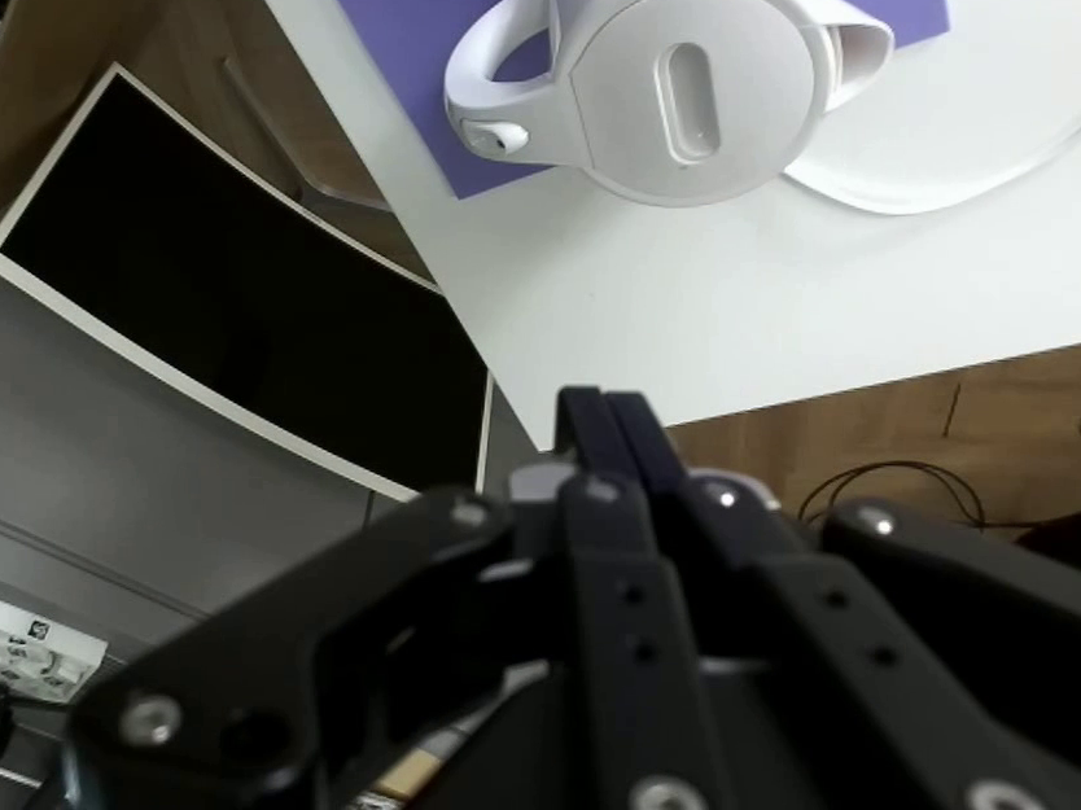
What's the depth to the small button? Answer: 44.3 cm.
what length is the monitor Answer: 72.0 cm.
